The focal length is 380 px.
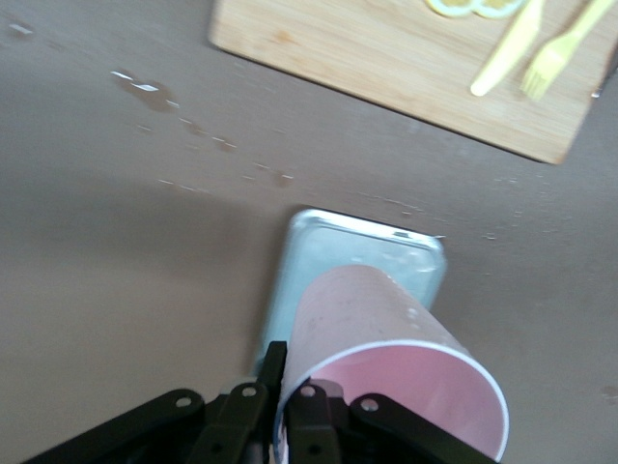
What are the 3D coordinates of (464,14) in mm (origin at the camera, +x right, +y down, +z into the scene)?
(123, -178, 299)

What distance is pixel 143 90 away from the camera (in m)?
0.298

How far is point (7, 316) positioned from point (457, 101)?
45.0cm

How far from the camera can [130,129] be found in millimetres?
306

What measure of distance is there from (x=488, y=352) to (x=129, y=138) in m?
0.436

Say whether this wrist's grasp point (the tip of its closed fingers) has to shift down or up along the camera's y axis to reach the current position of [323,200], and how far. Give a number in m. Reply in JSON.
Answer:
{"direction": "up", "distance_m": 0.095}

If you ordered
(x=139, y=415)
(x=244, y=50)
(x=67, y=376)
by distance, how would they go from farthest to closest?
1. (x=67, y=376)
2. (x=244, y=50)
3. (x=139, y=415)

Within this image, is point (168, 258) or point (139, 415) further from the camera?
point (168, 258)

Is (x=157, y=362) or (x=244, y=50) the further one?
(x=157, y=362)

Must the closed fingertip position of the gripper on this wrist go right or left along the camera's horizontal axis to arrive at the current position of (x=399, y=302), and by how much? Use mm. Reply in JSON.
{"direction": "right", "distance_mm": 44}

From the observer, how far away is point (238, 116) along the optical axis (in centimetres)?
31.4

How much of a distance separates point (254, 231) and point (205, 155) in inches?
3.17

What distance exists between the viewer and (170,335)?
0.372m

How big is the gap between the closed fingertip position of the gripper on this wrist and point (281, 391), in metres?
0.032

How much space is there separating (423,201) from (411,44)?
0.454 ft

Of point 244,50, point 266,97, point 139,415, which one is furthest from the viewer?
point 266,97

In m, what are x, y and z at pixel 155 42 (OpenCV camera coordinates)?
(-0.121, -0.151, 0.288)

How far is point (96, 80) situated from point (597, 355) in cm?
61.2

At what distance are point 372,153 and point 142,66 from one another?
20.3cm

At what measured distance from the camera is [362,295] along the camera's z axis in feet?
0.487

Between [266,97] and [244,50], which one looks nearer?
[244,50]

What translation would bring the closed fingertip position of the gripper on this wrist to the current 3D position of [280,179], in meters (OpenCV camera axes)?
(-0.018, -0.113, 0.172)

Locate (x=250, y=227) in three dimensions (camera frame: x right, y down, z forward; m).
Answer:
(-0.057, -0.008, 0.347)

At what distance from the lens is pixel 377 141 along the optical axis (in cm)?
33.7

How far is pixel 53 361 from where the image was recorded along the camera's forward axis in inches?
14.28

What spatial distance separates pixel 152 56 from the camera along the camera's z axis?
0.291 m

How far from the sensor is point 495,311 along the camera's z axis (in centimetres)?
41.7
